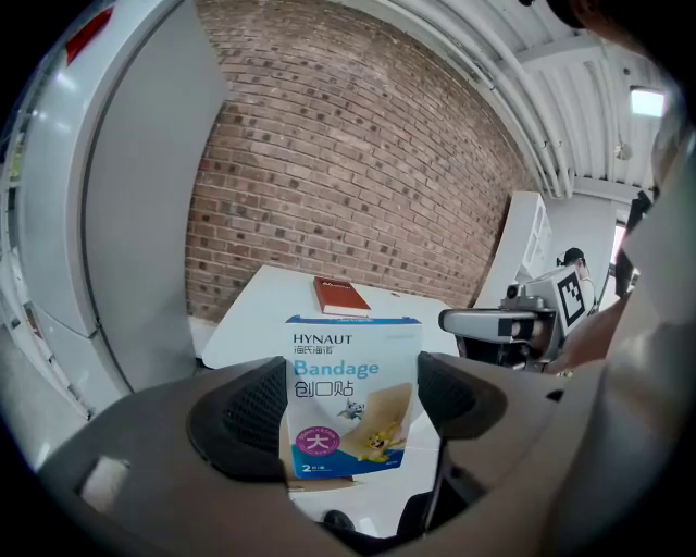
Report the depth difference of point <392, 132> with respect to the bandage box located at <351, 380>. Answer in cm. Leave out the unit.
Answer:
61.5
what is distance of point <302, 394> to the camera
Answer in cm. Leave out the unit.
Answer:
8.0
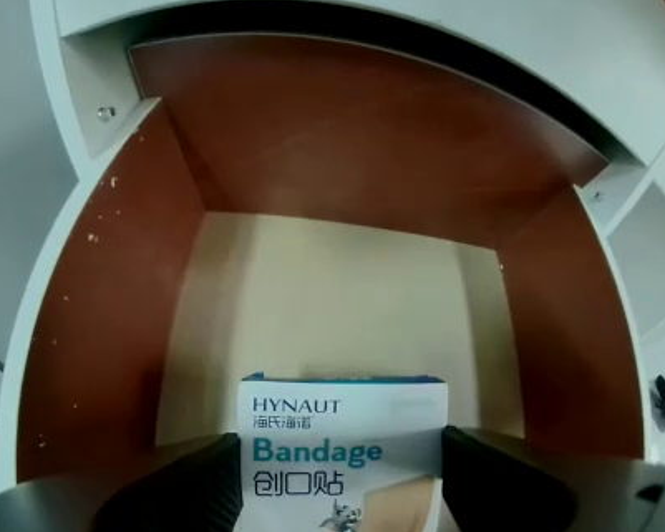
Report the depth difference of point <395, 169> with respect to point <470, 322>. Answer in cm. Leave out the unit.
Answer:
-2.5
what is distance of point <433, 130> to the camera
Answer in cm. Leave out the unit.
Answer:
13.0
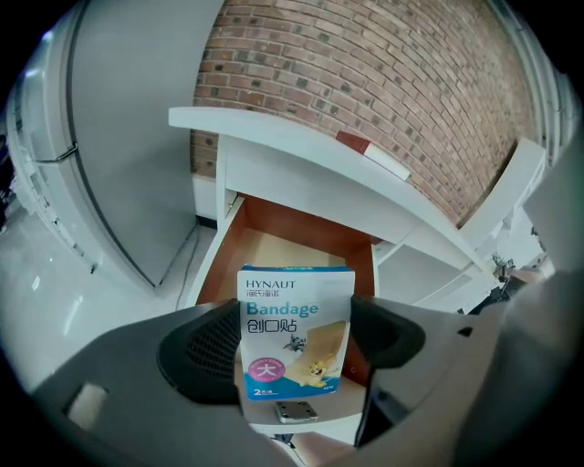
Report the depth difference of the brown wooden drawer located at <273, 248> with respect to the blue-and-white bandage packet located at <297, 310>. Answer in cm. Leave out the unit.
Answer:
23.2
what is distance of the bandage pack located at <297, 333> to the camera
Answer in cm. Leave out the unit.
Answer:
8.3
